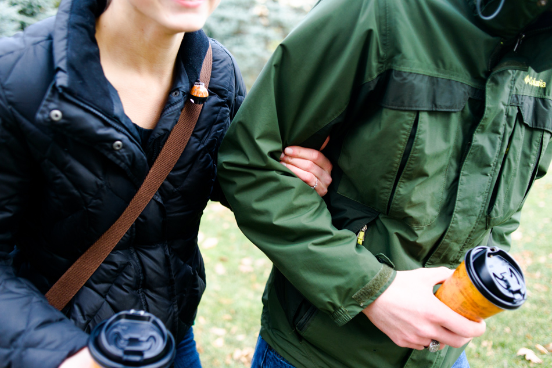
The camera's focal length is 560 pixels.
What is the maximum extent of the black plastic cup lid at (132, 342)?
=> approx. 9.2 centimetres
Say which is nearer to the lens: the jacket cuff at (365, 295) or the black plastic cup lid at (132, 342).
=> the black plastic cup lid
